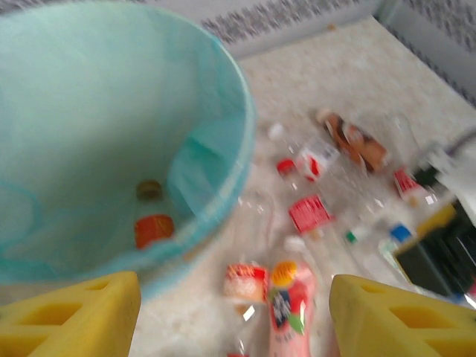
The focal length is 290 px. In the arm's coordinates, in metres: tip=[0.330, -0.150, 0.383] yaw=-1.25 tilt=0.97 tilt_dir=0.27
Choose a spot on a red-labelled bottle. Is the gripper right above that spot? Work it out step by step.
Red-labelled bottle: pixel (154, 230)
Where the gripper would land: (216, 333)
Offset right in the picture ~ -0.092 m
Offset up in the picture ~ 0.128 m
Picture right, in the arm's axes = (cos(yaw), sin(yaw)) = (cos(-1.25), sin(-1.25)) = (0.315, -0.949)
Picture up, in the arm's axes = (-sin(yaw), cos(yaw)) = (0.949, 0.315)
Move = offset right * picture right + offset up * picture up = -0.092 * (0.315, -0.949) + 0.128 * (0.949, 0.315) = (0.092, 0.128) m
Target = tip + move = (0.330, -0.150) + (0.092, 0.128) = (0.422, -0.022) m
Length of the move = sqrt(0.092**2 + 0.128**2) = 0.158 m
Lined up (within 0.02 m)? 0.158 >= 0.02, so no
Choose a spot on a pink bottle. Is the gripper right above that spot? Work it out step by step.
Pink bottle: pixel (290, 305)
Where the gripper would land: (216, 333)
Offset right in the picture ~ 0.092 m
Offset up in the picture ~ 0.030 m
Picture right, in the arm's axes = (cos(yaw), sin(yaw)) = (cos(-1.25), sin(-1.25)) = (0.315, -0.949)
Picture up, in the arm's axes = (-sin(yaw), cos(yaw)) = (0.949, 0.315)
Move = offset right * picture right + offset up * picture up = 0.092 * (0.315, -0.949) + 0.030 * (0.949, 0.315) = (0.057, -0.078) m
Target = tip + move = (0.330, -0.150) + (0.057, -0.078) = (0.387, -0.228) m
Length of the move = sqrt(0.057**2 + (-0.078)**2) = 0.097 m
Lined up (within 0.02 m)? 0.097 >= 0.02, so no
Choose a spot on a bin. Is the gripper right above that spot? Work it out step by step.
Bin: pixel (90, 134)
Where the gripper would land: (216, 333)
Offset right in the picture ~ -0.165 m
Offset up in the picture ~ 0.211 m
Picture right, in the arm's axes = (cos(yaw), sin(yaw)) = (cos(-1.25), sin(-1.25)) = (0.315, -0.949)
Picture up, in the arm's axes = (-sin(yaw), cos(yaw)) = (0.949, 0.315)
Move = offset right * picture right + offset up * picture up = -0.165 * (0.315, -0.949) + 0.211 * (0.949, 0.315) = (0.148, 0.223) m
Target = tip + move = (0.330, -0.150) + (0.148, 0.223) = (0.478, 0.073) m
Length of the move = sqrt(0.148**2 + 0.223**2) = 0.268 m
Lined up (within 0.02 m)? 0.268 >= 0.02, so no
